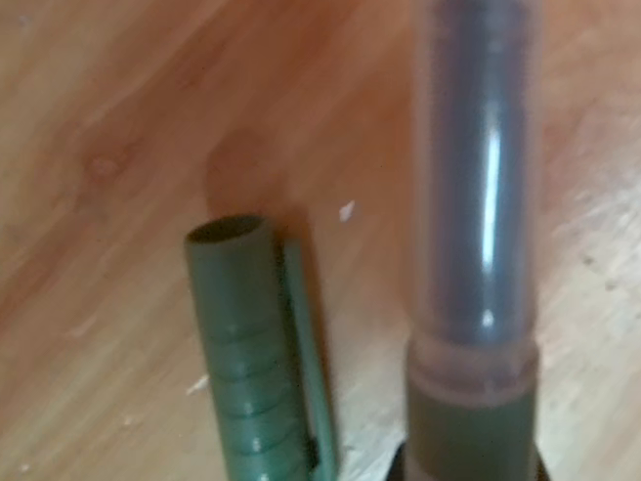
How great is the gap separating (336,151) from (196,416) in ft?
0.17

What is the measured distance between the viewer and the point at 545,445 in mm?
124

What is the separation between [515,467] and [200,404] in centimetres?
7.9

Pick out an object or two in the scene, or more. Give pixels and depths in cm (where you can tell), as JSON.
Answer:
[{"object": "dark green pen", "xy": [475, 187]}, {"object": "dark green cap", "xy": [266, 410], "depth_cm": 11.7}]

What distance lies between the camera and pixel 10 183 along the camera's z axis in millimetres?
122

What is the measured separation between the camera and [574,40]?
9.8 centimetres

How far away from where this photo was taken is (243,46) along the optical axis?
10.8cm

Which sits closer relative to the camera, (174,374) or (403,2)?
(403,2)

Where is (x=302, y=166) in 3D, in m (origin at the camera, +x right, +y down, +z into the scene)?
(-0.002, -0.012, 0.113)

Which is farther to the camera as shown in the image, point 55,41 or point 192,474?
point 192,474

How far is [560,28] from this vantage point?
98 millimetres

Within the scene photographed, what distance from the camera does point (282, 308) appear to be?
0.12 metres

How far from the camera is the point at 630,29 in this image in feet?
0.32

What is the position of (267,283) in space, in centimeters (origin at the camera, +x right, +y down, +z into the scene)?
(-0.7, 0.5, 11.2)

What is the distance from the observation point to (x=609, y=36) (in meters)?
0.10

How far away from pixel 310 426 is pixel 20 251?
56 millimetres
